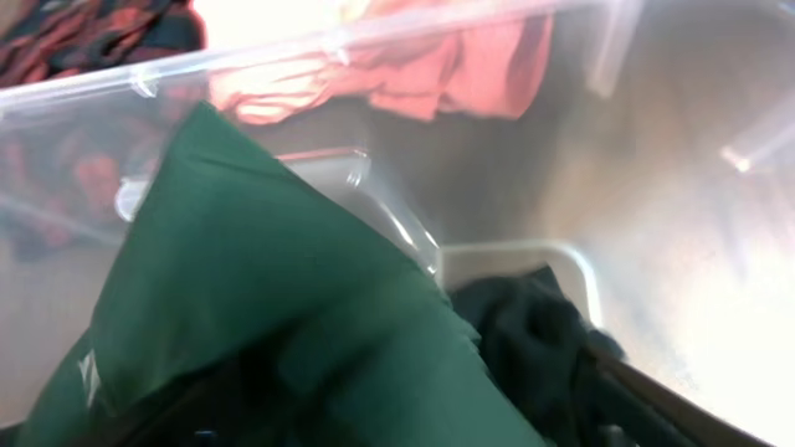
The TCP must translate sideways to align with the pink garment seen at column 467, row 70, by 4 centimeters right.
In my own camera frame, to point at the pink garment I have to go up.
Projected onto the approach axis, the distance from the fingertips to the pink garment comes to 16 centimeters.
